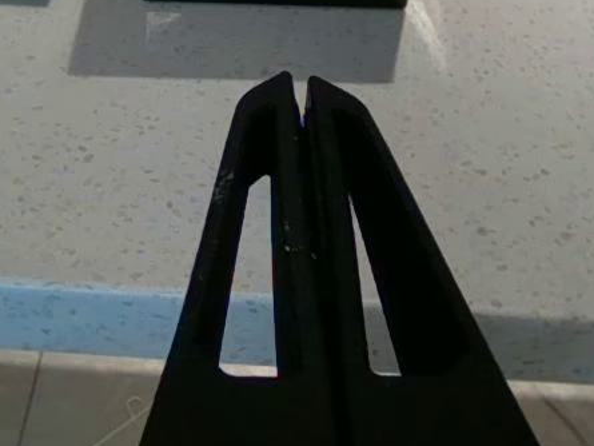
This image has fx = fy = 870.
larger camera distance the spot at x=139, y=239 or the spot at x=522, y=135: spot at x=522, y=135
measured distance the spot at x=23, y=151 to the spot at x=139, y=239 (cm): 7
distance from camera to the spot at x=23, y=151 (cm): 33
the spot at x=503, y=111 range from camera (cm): 38
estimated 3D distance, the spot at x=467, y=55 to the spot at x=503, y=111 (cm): 4
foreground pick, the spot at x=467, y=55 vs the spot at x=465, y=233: spot at x=465, y=233
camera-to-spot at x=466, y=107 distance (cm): 38
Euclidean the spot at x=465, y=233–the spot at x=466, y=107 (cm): 8
